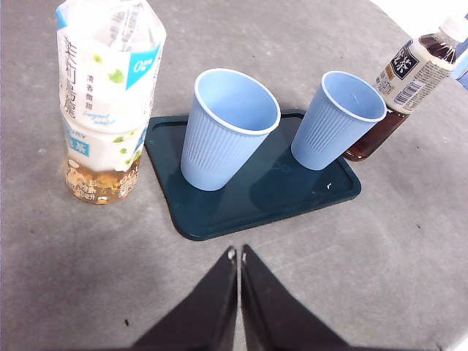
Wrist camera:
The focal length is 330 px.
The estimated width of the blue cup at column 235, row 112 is 75 millimeters.
